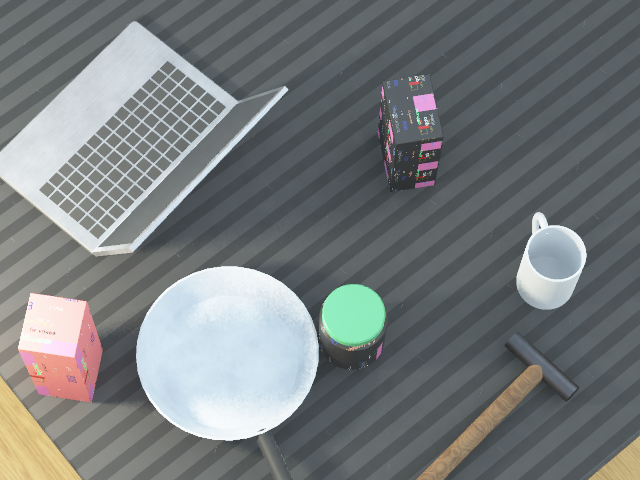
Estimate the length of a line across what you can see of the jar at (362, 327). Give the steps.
Physical span ≈ 8.7 cm
Edge pixels: (319, 327), (386, 327)
Apparent span = 386 - 319 = 67 px
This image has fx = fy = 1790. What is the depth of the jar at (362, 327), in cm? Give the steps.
Depth = focal length × physical span / apparent span = 1790 × 8.7 / 67 = 232.4 cm
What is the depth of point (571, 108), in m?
2.534
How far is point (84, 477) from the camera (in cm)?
233.0
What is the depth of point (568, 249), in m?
2.395
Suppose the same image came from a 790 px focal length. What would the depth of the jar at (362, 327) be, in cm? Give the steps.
Depth = focal length × physical span / apparent span = 790 × 8.7 / 67 = 102.6 cm
